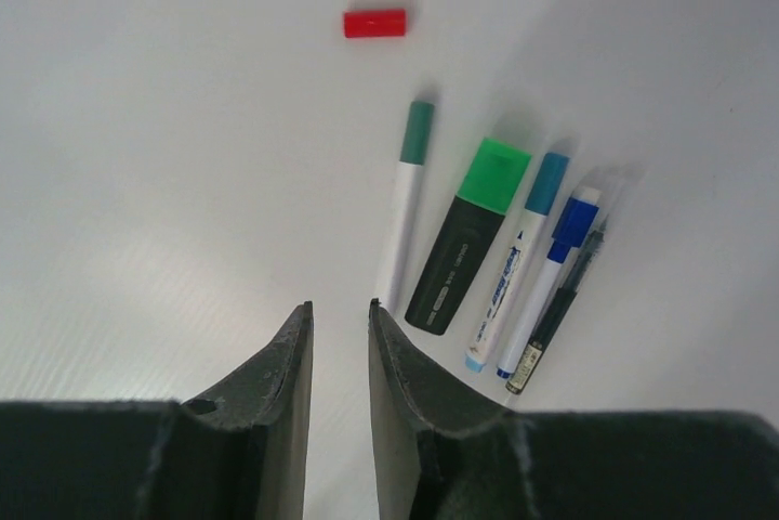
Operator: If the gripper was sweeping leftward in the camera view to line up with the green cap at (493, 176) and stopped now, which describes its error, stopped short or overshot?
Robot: overshot
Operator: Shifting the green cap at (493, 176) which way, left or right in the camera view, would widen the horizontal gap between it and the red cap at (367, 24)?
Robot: right
